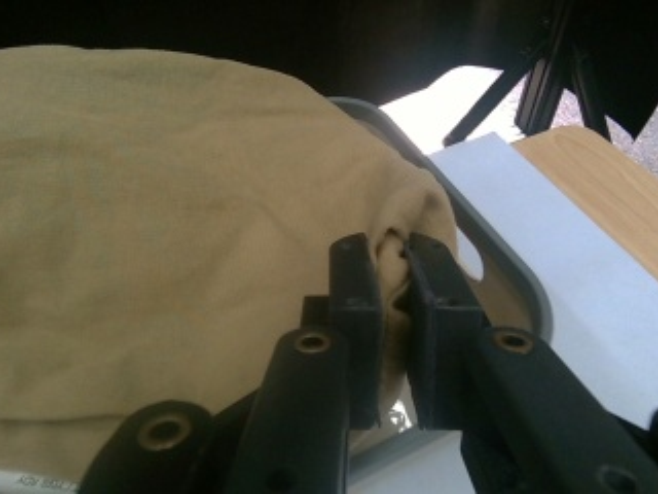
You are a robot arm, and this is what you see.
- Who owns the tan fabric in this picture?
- I can't tell from the photo who owns the fabric.
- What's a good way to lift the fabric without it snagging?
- Grip it gently by a bunched fold and raise it slowly so it clears the rim of the tray.
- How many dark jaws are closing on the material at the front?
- There are two dark jaws.
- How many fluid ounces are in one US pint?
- 16 fluid ounces
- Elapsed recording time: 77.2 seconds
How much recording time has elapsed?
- The elapsed recording time is 77.2 seconds.
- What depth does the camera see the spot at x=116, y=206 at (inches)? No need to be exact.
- 7 inches.
